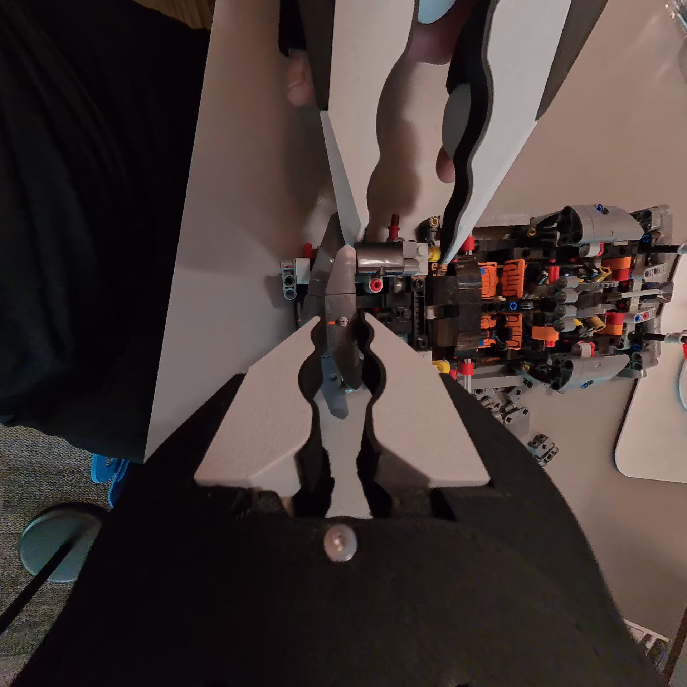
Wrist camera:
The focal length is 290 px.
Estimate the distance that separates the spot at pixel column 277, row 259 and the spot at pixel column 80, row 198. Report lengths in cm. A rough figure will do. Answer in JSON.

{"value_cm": 13}

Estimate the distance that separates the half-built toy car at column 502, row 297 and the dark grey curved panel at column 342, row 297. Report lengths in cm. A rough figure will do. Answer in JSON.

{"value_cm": 11}

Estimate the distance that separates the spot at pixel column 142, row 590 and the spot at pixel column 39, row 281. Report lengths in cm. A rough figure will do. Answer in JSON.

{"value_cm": 21}

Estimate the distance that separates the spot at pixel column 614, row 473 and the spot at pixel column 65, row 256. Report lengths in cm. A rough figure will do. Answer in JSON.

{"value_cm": 48}

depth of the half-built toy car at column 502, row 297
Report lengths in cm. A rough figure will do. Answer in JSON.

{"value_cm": 18}

